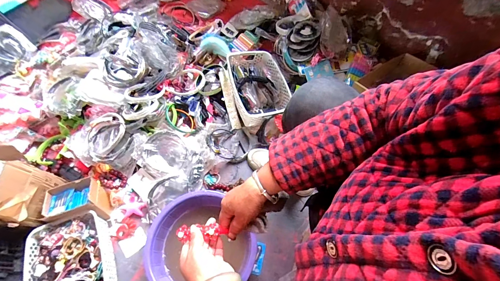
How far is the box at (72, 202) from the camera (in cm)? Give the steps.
Edge pixels: (42, 207), (111, 204)
Actual size ≈ 20.8 cm
Size in pixels = √((111 − 42)² + (207 − 204)²) = 69 px
Focal length ≈ 250 px
Distance from the camera = focal length × actual size / size in pixels = 250 × 20.8 / 69 = 75.4 cm
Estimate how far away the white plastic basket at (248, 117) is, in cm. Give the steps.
Edge pixels: (228, 53), (261, 124)
Actual size ≈ 29.9 cm
Size in pixels = √((261 − 228)² + (124 − 53)²) = 78 px
Distance from the camera = focal length × actual size / size in pixels = 250 × 29.9 / 78 = 95.8 cm
